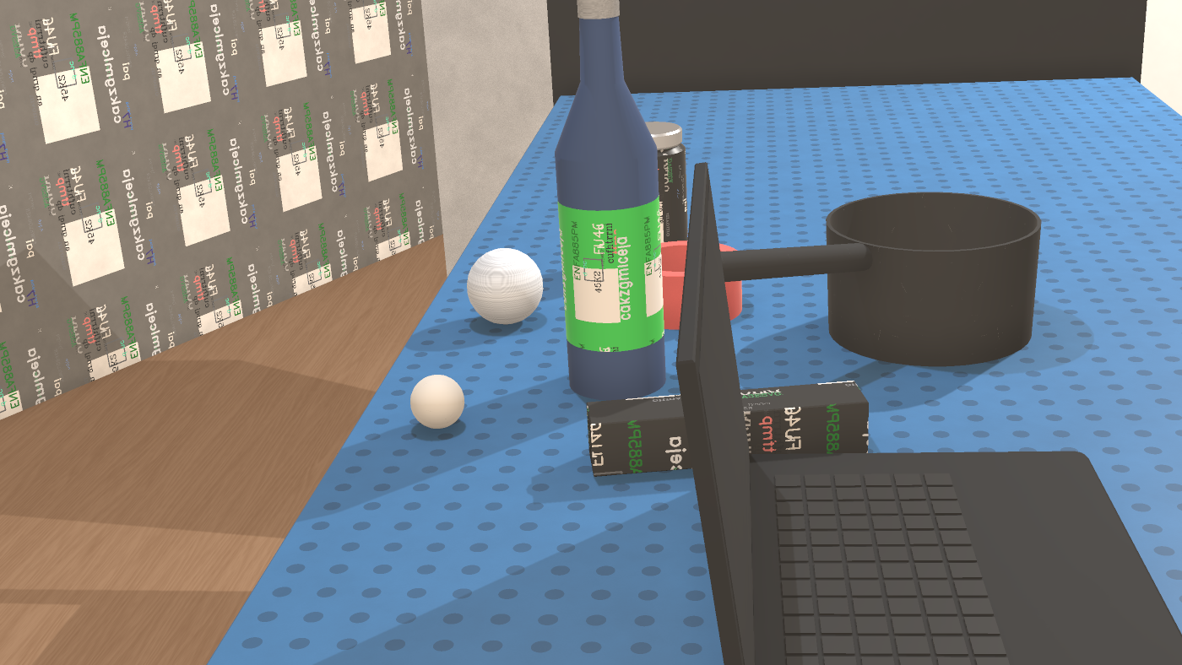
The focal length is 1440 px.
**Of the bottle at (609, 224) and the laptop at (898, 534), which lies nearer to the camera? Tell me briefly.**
The laptop.

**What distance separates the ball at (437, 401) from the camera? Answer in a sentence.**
I'd say 104 centimeters.

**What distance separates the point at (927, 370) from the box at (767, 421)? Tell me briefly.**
Around 21 centimeters.

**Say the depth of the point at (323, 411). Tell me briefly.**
345 centimeters from the camera.

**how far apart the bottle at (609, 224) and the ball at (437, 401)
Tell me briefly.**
Around 18 centimeters, point to point.

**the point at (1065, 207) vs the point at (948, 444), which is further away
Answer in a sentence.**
The point at (1065, 207) is further.

